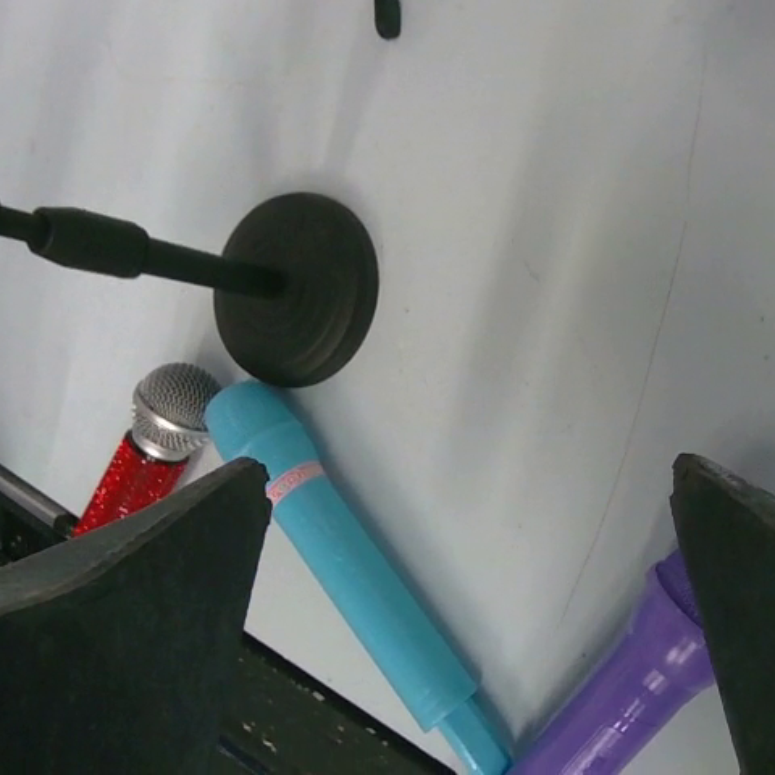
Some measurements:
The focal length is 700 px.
### Is the purple microphone at [620, 695] less than 230 millimeters from where the fingers end?
Yes.

